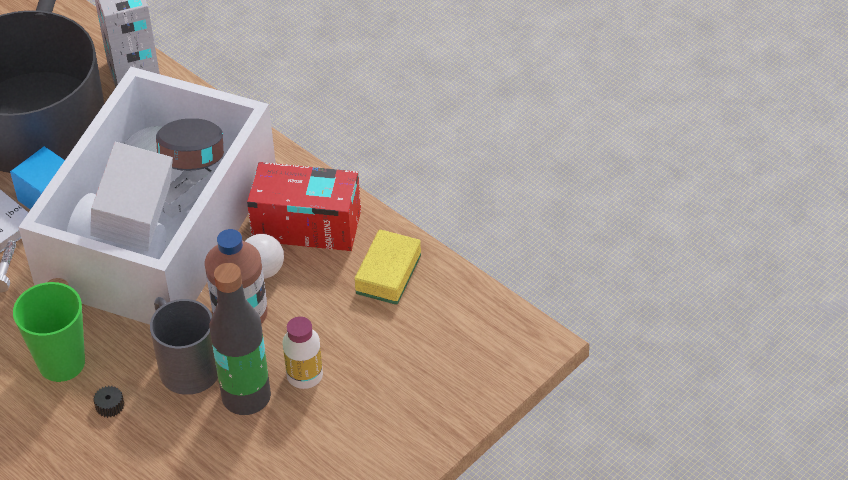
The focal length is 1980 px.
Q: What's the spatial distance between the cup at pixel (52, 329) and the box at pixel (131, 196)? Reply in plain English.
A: I get 0.6 feet.
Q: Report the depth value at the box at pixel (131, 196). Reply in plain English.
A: The depth is 7.9 feet.
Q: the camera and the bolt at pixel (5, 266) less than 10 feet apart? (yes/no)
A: Yes.
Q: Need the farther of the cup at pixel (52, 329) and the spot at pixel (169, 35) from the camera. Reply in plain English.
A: The spot at pixel (169, 35) is farther.
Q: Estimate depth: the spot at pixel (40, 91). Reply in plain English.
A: Close to 9.0 feet.
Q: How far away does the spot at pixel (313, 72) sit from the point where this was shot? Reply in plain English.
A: Maybe 12.4 feet.
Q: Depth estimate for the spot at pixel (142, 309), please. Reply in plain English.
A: It's roughly 8.1 feet from the lens.
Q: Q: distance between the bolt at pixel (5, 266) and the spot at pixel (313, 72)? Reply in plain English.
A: About 4.4 feet, straight-line.
